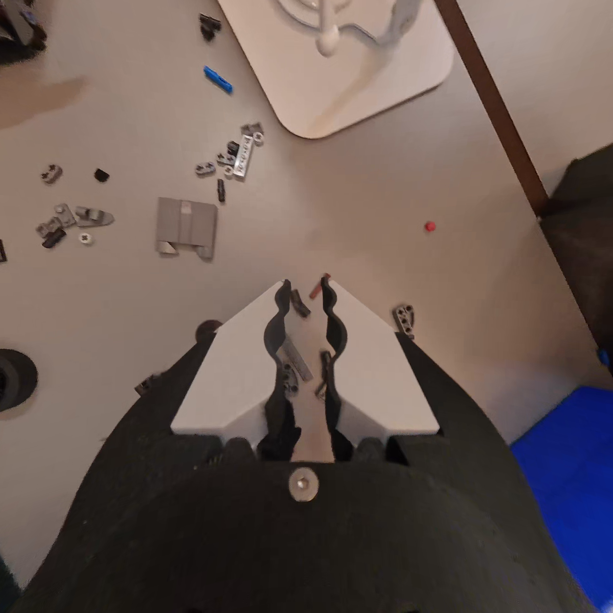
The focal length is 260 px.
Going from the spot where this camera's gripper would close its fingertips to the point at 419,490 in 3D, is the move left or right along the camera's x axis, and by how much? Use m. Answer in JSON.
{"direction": "right", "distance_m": 0.021}

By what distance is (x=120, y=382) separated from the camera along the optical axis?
0.192 meters

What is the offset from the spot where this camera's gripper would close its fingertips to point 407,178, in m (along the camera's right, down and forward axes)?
(0.087, -0.096, 0.070)

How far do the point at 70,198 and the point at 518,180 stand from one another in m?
0.372

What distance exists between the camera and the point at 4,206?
185 millimetres

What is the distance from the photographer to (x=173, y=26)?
20.1cm

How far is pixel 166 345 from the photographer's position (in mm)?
197

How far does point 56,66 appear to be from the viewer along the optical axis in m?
0.191

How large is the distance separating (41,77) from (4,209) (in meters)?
0.102

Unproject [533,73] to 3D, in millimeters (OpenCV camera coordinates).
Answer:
(209, -215, 237)

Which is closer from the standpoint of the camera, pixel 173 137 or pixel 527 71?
pixel 173 137

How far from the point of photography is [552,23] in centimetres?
24.0

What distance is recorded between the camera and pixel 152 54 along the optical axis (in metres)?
0.199

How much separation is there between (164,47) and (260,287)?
20.0 centimetres

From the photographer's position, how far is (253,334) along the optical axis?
9.3 centimetres

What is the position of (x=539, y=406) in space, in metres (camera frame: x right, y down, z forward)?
(0.210, 0.091, 0.232)

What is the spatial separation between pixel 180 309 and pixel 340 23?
0.262 m

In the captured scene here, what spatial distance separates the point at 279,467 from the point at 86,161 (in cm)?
25.5

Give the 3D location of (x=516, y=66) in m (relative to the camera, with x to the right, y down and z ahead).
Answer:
(0.192, -0.220, 0.235)

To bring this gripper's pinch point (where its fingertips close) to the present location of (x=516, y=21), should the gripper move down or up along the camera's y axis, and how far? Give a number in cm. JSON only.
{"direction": "up", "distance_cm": 24.7}

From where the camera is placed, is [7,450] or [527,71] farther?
[527,71]

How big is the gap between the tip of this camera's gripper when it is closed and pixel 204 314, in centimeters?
9.6

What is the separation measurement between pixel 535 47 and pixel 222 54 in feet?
0.929

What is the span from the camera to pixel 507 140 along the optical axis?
9.18 inches
